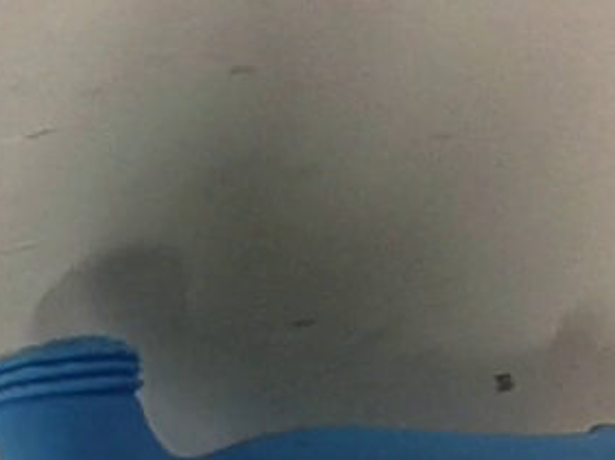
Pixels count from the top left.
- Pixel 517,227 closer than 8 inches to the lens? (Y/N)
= Y
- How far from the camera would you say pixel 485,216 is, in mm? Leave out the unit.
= 132
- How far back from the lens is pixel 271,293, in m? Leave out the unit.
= 0.118
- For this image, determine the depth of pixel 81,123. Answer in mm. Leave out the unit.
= 114
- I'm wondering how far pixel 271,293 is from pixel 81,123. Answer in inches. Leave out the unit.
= 1.6
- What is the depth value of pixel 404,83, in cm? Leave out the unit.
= 13.1
